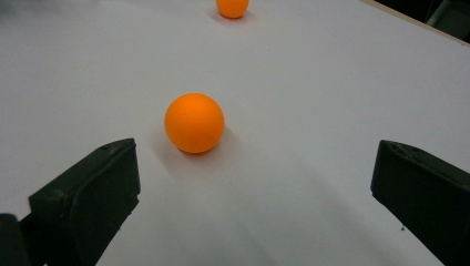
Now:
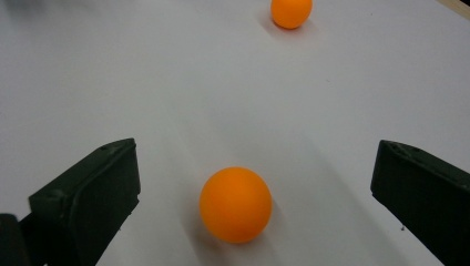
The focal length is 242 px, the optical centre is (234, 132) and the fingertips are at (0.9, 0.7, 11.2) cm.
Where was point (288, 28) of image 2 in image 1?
[233, 17]
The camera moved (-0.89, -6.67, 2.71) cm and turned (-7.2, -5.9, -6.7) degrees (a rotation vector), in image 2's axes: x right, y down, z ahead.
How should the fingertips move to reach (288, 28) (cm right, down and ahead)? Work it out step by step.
Same point in image 1: (233, 17)
Lens distortion: small
Without the rotation = (233, 17) rotated by (7.2, 5.9, 6.7) degrees = (275, -22)
Parallax in y = -22 − 28 = -50 px
Pixels from centre = -22 − 132 = -154 px
Depth = (focal length × move down − pixels from centre × move ahead) ÷ parallax = (242 × (-6.67) − (-154) × 2.71) ÷ (-50) = (-1614.14 − (-417.34)) ÷ (-50) = -1196.8 ÷ (-50) = 23.9 cm
Right of the camera = (x − centre x) × depth ÷ focal length = (288 − 234) × 23.9 ÷ 242 = 5.3 cm
Down from the camera = (y − centre y) × depth ÷ focal length = (28 − 132) × 23.9 ÷ 242 = -10.3 cm
From the fingertips = (right, down, depth) − fingertips = (5.3, -10.3, 23.9) − (0.9, 0.7, 11.2) = (4.4, -11.0, 12.7) cm
Is that point where the fingertips would close? no
